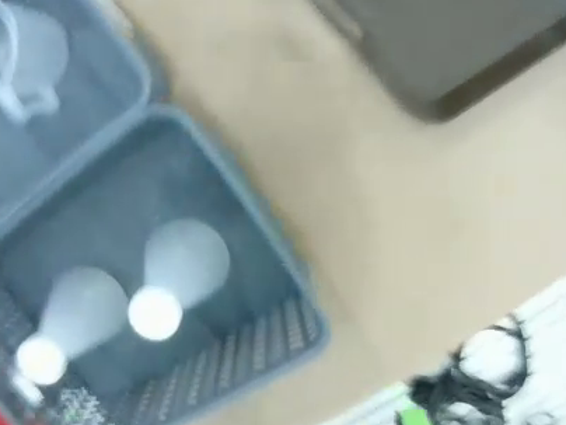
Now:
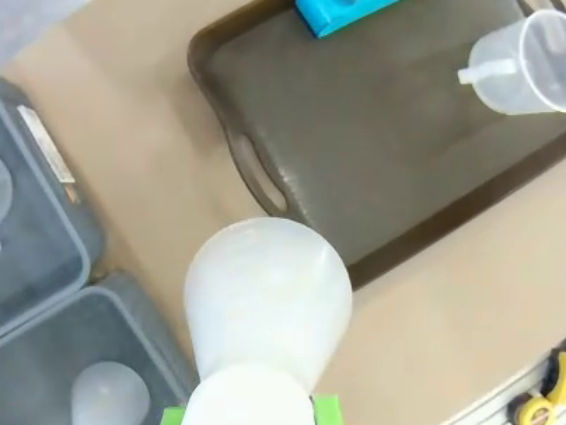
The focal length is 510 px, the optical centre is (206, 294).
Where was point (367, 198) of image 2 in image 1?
[449, 27]
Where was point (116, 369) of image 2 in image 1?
[192, 228]
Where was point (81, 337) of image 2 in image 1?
[151, 195]
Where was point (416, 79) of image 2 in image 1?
out of view
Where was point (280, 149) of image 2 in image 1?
out of view
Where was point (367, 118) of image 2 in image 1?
out of view
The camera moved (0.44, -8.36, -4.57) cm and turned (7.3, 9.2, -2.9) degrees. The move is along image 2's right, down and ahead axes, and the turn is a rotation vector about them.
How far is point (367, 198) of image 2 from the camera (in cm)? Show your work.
In image 1: (449, 27)
Lens distortion: too large to triangulate
Depth ~ 48.5 cm
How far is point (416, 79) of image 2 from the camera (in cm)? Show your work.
In image 1: out of view, so can't triangulate
Depth ~ 45.2 cm
